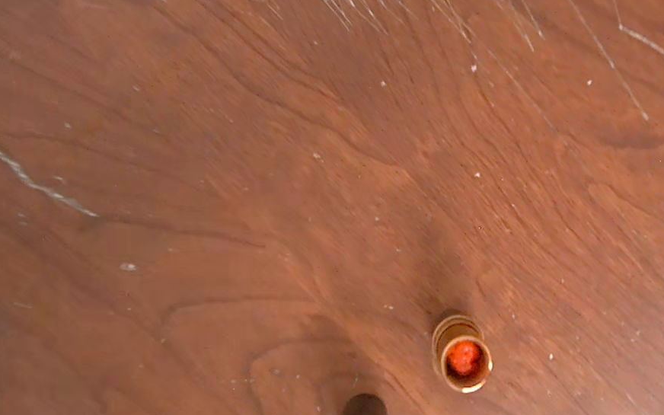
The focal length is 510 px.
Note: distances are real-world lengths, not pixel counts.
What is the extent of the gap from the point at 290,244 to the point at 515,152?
0.11 m

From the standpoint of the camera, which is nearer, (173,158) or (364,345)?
(364,345)

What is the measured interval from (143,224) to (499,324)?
0.533ft

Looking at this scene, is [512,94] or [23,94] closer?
[512,94]

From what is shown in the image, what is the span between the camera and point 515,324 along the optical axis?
22.2cm

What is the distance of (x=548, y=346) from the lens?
21.9 cm

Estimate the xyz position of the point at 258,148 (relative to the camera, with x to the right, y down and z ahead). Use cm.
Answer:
(-3.0, -2.6, 24.8)

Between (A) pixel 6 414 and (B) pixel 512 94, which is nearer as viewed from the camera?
(B) pixel 512 94

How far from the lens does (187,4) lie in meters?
0.26

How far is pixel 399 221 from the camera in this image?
23.5 centimetres

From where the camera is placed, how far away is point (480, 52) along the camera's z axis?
232mm

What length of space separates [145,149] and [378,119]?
0.342 ft

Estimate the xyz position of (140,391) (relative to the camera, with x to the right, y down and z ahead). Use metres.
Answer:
(-0.075, 0.071, 0.250)

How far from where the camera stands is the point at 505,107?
0.751 ft

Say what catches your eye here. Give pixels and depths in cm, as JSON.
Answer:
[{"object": "table", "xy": [137, 89], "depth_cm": 26.0}, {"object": "lipstick", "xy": [461, 356], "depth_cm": 18.7}]

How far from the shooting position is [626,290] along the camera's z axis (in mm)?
215

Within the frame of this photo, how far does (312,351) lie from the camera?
237mm

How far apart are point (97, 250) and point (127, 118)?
2.19 inches
